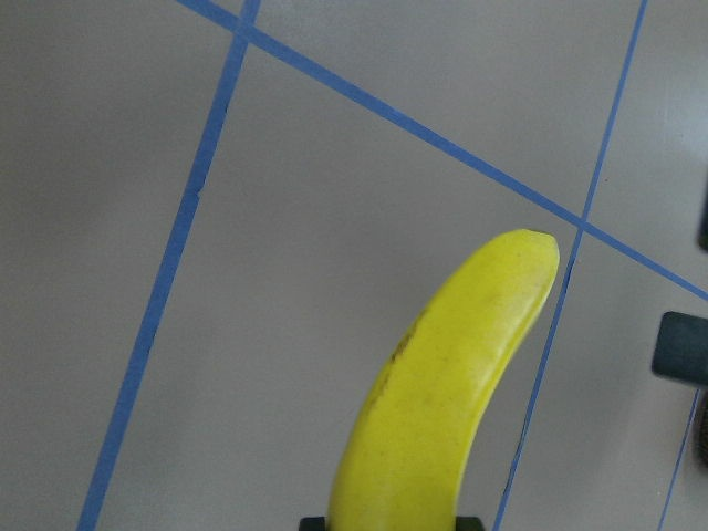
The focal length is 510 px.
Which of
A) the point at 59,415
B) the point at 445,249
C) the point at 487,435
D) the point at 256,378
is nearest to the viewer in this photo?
the point at 59,415

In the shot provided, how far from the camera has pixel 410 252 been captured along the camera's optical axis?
1.348 ft

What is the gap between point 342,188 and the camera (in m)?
0.367

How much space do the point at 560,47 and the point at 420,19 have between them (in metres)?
0.171

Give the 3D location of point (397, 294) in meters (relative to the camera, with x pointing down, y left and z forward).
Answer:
(0.022, -0.035, 0.410)

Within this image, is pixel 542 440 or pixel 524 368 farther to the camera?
pixel 542 440

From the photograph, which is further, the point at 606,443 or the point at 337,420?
the point at 606,443

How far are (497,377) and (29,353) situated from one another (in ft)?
0.831

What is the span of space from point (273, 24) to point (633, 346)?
56.1cm

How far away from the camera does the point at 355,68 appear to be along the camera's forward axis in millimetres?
359

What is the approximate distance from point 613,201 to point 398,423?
20.84 inches

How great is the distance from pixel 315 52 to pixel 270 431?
261mm

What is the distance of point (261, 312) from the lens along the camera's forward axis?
0.345m

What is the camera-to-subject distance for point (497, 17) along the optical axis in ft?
1.403

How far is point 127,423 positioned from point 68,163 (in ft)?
0.502

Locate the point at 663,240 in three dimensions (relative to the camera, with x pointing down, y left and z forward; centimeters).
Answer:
(-3.4, -38.5, 63.8)

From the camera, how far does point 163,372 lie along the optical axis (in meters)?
0.313

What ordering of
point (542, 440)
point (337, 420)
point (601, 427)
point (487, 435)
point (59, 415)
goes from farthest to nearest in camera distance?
point (601, 427), point (542, 440), point (487, 435), point (337, 420), point (59, 415)

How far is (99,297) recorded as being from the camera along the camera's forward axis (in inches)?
11.31

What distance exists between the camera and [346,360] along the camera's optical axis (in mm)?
390

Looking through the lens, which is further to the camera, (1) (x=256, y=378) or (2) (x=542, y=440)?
(2) (x=542, y=440)

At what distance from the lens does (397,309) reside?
0.412 m

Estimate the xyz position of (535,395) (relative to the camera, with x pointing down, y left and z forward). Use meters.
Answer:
(0.133, -0.189, 0.532)
